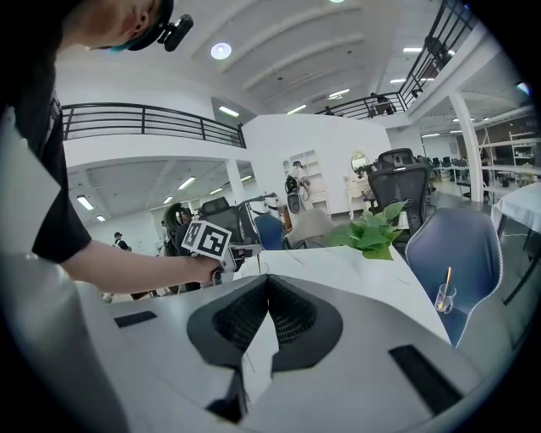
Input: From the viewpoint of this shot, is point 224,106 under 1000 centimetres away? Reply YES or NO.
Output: YES.
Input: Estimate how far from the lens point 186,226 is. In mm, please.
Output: 658
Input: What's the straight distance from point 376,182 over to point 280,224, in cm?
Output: 118.2
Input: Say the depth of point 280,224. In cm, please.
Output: 168.3
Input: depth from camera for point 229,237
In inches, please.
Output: 10.1
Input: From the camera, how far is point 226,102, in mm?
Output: 3684
